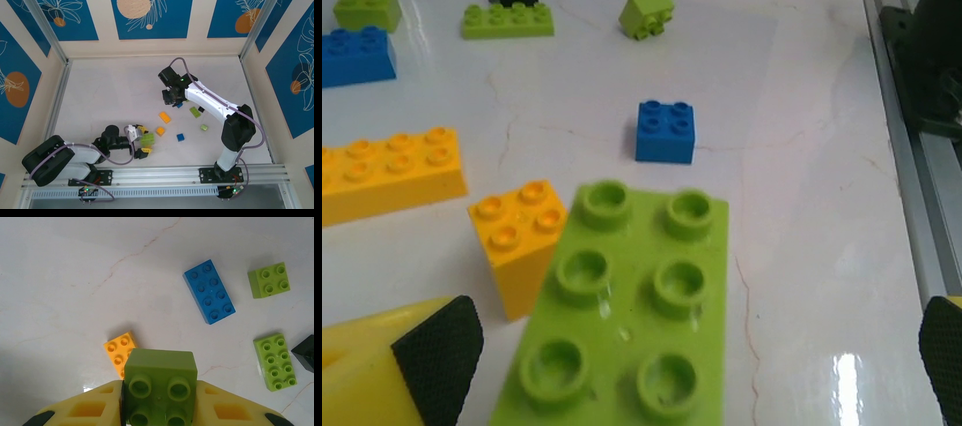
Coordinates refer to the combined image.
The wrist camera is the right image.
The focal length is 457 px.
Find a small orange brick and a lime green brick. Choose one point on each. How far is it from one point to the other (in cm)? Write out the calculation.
Small orange brick: at (519, 242), depth ≈ 15.9 cm
Lime green brick: at (626, 326), depth ≈ 7.1 cm
Gap across the image ≈ 5.1 cm
Depth gap = 15.9 - 7.1 = 8.8 cm
Distance = √(gap across the image² + depth gap²) = √(5.1² + 8.8²) = 10.2 cm
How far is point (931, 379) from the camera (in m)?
0.091
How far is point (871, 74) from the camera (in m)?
0.363
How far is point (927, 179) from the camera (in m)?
0.275
